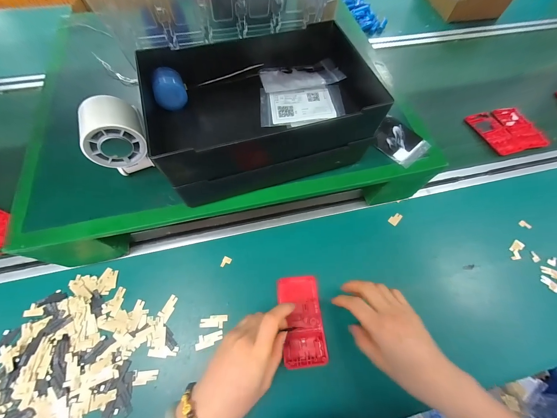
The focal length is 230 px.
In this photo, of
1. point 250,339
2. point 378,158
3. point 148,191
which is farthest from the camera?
point 378,158

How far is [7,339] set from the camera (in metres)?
0.331

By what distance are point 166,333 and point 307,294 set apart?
21.5 cm

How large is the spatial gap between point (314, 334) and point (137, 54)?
423 millimetres

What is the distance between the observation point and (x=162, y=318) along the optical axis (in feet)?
1.150

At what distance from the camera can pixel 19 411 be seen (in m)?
0.297

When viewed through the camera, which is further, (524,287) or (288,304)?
(524,287)

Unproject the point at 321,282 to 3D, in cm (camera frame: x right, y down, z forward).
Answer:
(10.7, 18.2, 58.5)

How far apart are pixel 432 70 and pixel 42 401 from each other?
1.090 metres

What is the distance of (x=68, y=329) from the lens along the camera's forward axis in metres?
0.333

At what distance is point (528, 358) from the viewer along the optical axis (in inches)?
15.89

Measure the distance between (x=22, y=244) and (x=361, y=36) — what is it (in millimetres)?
653

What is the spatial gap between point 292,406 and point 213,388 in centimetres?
14.1

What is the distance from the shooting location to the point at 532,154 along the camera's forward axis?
1.691ft

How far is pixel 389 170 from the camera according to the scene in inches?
13.63

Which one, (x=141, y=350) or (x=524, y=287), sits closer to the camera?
(x=141, y=350)

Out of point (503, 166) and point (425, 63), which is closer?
point (503, 166)

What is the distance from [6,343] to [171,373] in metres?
0.236

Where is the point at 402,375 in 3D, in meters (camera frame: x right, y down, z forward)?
(0.131, 0.176, 0.248)

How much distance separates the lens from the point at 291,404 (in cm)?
31.5

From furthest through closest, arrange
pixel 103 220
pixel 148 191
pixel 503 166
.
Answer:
pixel 503 166, pixel 148 191, pixel 103 220

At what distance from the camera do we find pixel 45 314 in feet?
1.126

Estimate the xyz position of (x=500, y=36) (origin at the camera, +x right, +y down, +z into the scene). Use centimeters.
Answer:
(63.7, -49.3, 67.4)
